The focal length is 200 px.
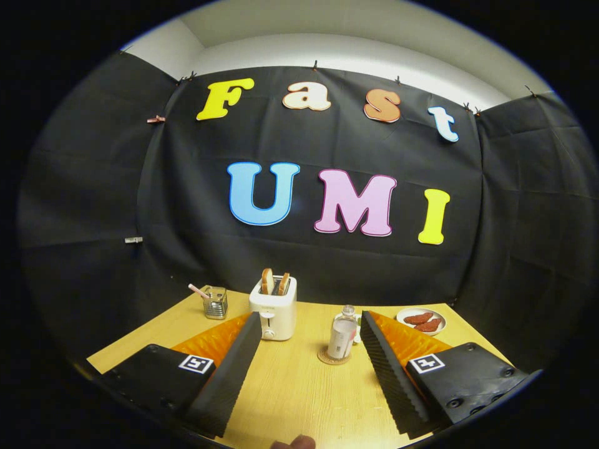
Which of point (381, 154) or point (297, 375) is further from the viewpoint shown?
point (381, 154)

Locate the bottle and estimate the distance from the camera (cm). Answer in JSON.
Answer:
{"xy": [342, 337], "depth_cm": 38.3}

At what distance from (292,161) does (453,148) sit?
88.9 cm

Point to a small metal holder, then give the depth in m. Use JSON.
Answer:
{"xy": [216, 302], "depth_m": 0.566}

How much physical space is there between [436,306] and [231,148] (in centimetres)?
121.0

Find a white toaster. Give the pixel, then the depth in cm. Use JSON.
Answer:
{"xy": [273, 307], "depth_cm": 46.7}

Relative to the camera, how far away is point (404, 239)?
82.9cm

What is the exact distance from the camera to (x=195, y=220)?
822 millimetres

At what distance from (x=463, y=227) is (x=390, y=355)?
111.4 centimetres

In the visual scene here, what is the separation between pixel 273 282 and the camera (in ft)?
1.99

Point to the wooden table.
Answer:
(297,393)

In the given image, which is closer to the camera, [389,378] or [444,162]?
[389,378]

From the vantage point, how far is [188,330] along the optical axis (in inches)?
18.38

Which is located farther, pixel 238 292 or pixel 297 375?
pixel 238 292

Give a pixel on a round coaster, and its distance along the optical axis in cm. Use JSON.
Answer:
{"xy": [325, 358], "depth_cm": 39.5}

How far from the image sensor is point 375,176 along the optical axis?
823mm

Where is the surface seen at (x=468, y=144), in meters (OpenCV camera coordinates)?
(0.987, -0.573, 0.814)

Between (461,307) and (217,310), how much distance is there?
1.26 m

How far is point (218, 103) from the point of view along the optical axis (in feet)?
2.70

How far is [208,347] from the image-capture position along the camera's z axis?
3.40 inches

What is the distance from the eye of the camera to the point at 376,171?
0.83 meters

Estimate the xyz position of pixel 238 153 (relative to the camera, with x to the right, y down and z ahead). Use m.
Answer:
(-0.275, -0.359, 0.830)
